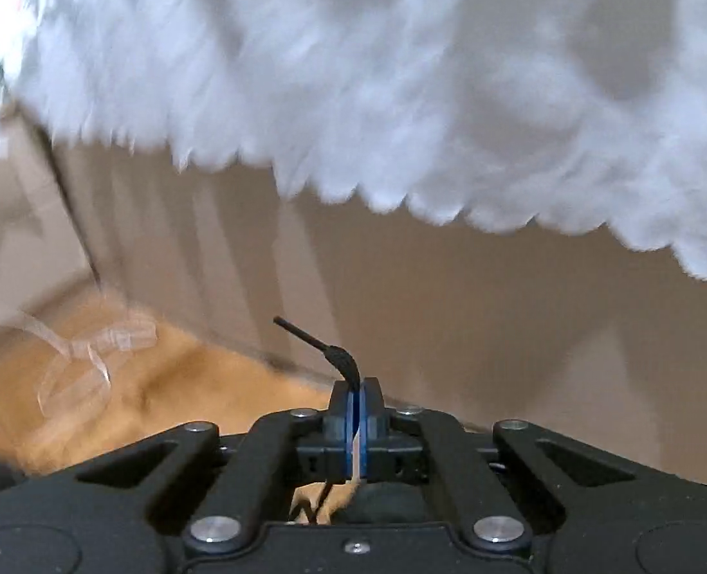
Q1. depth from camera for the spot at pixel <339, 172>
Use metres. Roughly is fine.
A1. 0.28 m or so.

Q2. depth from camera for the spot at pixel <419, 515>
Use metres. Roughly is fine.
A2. 0.22 m or so.

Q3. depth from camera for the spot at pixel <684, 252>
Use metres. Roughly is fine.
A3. 0.17 m or so.

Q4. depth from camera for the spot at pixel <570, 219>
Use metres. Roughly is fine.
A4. 0.21 m or so.

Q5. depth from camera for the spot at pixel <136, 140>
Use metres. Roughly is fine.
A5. 0.41 m or so.

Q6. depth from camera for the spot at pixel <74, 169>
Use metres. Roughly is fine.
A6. 0.64 m or so.

